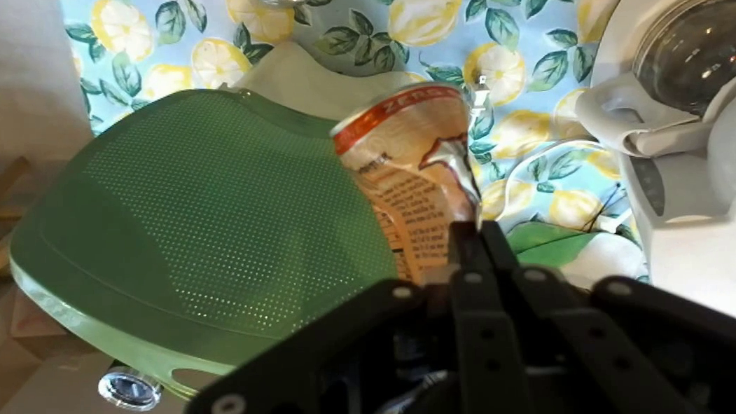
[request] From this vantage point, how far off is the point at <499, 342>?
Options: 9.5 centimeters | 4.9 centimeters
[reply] 9.5 centimeters
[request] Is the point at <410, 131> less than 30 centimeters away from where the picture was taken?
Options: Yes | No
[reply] Yes
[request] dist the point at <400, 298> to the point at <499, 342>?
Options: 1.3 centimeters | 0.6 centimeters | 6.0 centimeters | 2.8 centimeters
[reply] 2.8 centimeters
